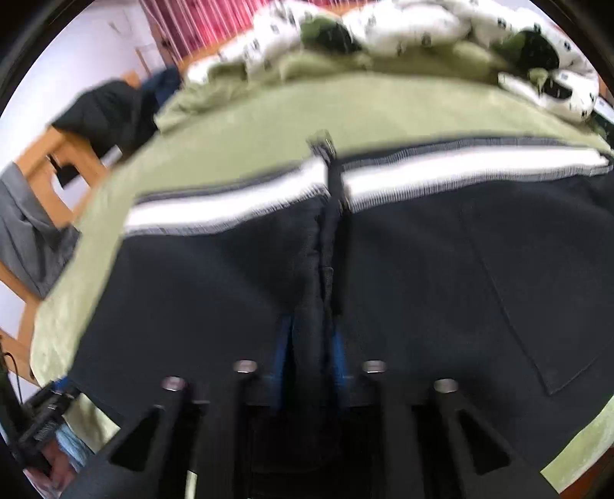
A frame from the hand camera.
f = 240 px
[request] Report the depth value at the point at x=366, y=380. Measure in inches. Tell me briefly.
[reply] Approximately 2.9 inches.
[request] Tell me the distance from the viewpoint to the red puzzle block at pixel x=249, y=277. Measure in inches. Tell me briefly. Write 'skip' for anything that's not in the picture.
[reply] skip
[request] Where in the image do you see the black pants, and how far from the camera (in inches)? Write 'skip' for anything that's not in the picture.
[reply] x=441, y=268, 5.2 inches
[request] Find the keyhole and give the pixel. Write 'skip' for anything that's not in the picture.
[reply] skip
